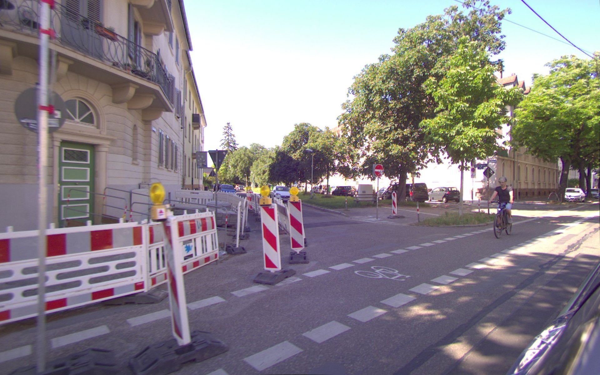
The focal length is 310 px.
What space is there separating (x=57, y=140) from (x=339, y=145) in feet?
81.4

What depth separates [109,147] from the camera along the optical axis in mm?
9547

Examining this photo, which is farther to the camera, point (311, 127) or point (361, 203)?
point (311, 127)

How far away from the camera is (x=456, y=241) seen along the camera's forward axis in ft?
27.6

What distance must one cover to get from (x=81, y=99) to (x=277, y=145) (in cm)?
4153

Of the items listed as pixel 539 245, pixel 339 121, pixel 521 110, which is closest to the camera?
pixel 539 245

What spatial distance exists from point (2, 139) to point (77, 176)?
1.95 meters

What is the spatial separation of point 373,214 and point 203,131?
134 feet

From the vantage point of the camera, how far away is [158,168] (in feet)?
47.5

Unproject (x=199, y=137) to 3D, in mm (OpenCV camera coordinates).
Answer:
(-13786, -6398, 44435)

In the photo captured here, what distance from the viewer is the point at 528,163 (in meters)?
35.2

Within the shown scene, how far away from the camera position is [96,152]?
9.33 m

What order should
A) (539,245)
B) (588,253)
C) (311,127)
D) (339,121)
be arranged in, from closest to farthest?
(588,253) < (539,245) < (339,121) < (311,127)

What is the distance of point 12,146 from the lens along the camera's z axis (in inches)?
288

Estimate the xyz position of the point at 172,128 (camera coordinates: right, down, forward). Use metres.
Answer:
(-7.29, -3.11, 18.22)

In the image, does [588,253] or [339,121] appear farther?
[339,121]

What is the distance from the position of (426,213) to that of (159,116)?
14.1m

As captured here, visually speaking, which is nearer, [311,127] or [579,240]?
[579,240]

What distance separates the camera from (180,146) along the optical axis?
79.2 ft

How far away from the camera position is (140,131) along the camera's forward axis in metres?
12.0

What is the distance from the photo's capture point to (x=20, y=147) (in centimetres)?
740

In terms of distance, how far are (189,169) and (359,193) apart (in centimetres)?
1815

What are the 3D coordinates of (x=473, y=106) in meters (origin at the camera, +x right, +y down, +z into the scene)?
(7.61, -3.22, 13.32)
